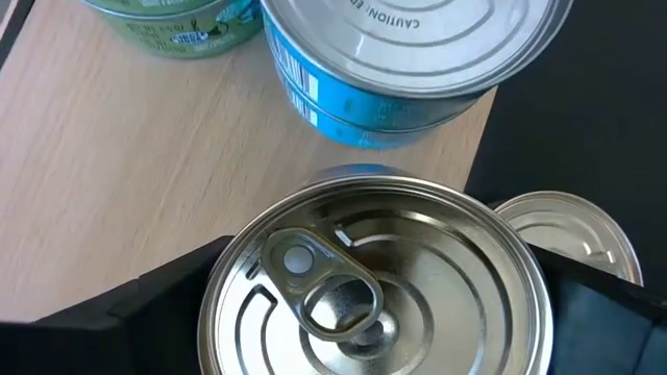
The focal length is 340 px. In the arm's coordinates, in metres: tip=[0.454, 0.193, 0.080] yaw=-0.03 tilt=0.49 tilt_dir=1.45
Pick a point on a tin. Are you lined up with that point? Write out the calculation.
Tin: at (376, 280)
Going straight down, the gripper lands at: (367, 249)
Offset right in the picture ≈ -0.003 m
Offset up in the picture ≈ -0.006 m
Picture right, in the arm's axes = (cos(yaw), sin(yaw)) = (cos(-0.03), sin(-0.03)) = (1.000, -0.030)
Picture up, in the arm's axes = (-sin(yaw), cos(yaw)) = (0.030, 1.000)
Move = offset right × picture right + offset up × picture up = -0.003 × (1.000, -0.030) + (-0.006) × (0.030, 1.000) = (-0.003, -0.006) m
Target = tip + move = (0.454, 0.193) + (-0.003, -0.006) = (0.451, 0.187) m
Length of the move = √((-0.003)² + (-0.006)²) = 0.007 m
Lined up (within 0.02 m)? 0.007 < 0.02, so yes
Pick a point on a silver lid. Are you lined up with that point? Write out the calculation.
Silver lid: at (559, 222)
Going straight down, the gripper lands at: (367, 249)
Offset right in the picture ≈ 0.091 m
Offset up in the picture ≈ 0.010 m
Picture right, in the arm's axes = (cos(yaw), sin(yaw)) = (cos(-0.03), sin(-0.03)) = (1.000, -0.030)
Picture up, in the arm's axes = (-sin(yaw), cos(yaw)) = (0.030, 1.000)
Move = offset right × picture right + offset up × picture up = 0.091 × (1.000, -0.030) + 0.010 × (0.030, 1.000) = (0.091, 0.007) m
Target = tip + move = (0.454, 0.193) + (0.091, 0.007) = (0.545, 0.200) m
Length of the move = √(0.091² + 0.007²) = 0.091 m
Lined up (within 0.02 m)? 0.091 ≥ 0.02, so no
